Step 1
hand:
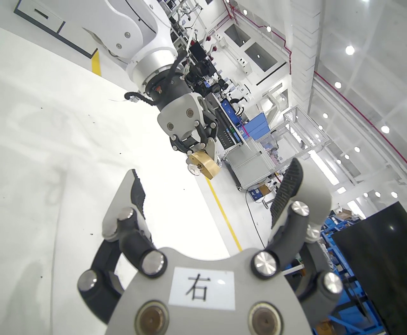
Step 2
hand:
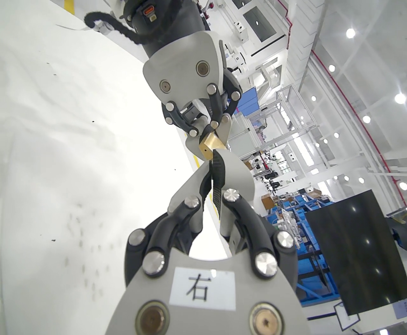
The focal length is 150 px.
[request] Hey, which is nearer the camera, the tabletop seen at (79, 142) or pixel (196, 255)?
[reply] the tabletop seen at (79, 142)
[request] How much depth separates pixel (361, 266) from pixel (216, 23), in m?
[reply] 3.83 meters
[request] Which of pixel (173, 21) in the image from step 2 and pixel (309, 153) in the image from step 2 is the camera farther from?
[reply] pixel (309, 153) in the image from step 2
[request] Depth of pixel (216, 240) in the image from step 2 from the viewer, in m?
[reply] 0.46 meters
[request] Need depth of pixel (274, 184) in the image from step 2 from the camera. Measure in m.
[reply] 6.09 meters
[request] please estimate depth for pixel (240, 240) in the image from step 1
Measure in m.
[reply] 2.05 meters
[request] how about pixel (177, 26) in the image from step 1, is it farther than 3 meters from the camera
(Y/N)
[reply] Y
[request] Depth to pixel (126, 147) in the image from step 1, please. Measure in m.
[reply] 0.40 meters
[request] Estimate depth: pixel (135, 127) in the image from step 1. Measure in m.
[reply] 0.48 meters
